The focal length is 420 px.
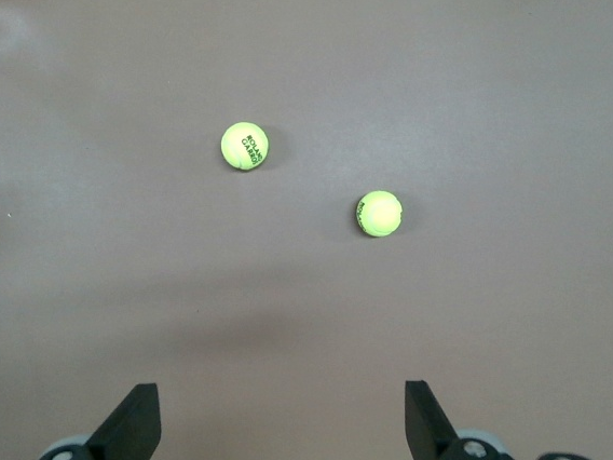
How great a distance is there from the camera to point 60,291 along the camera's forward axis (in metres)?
0.685

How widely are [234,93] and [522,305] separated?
56.8 cm

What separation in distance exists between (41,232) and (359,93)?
557 millimetres

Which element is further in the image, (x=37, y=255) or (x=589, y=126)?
(x=37, y=255)

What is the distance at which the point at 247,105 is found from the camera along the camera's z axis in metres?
0.651

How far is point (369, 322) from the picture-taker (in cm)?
67.4

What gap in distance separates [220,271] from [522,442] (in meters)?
0.578

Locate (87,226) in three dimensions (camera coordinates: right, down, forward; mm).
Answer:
(-353, -6, 674)

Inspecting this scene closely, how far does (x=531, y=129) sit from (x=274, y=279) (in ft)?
1.525

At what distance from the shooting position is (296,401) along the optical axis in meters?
0.689

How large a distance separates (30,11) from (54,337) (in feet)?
1.700

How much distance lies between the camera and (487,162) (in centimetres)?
64.8

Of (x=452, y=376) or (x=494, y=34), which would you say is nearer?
(x=494, y=34)

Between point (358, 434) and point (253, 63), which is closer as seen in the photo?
point (253, 63)

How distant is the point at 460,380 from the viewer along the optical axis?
67.9cm

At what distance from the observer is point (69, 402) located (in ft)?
2.300

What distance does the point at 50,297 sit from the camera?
2.251ft

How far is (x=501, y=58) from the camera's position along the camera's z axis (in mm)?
634

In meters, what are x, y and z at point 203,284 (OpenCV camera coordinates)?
(-0.167, 0.089, 0.677)

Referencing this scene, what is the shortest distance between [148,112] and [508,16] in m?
0.571

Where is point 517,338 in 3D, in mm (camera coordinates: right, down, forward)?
(344, 177, 670)
